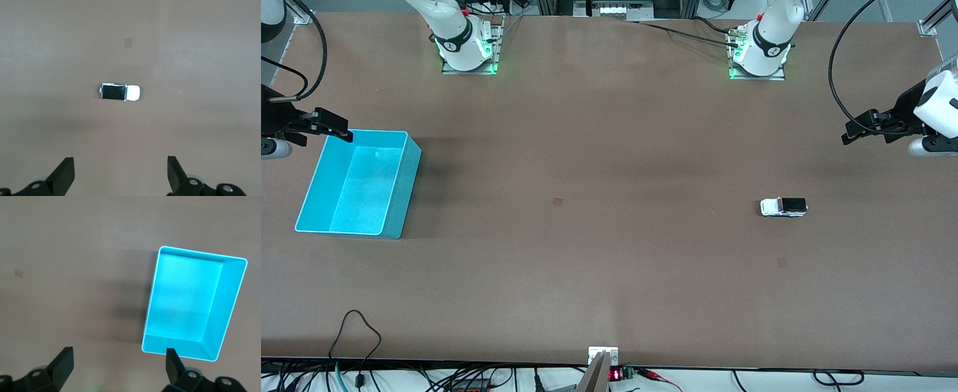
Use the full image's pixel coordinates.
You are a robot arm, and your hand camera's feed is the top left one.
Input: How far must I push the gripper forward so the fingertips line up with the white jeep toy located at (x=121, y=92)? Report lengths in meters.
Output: 0.343 m ahead.
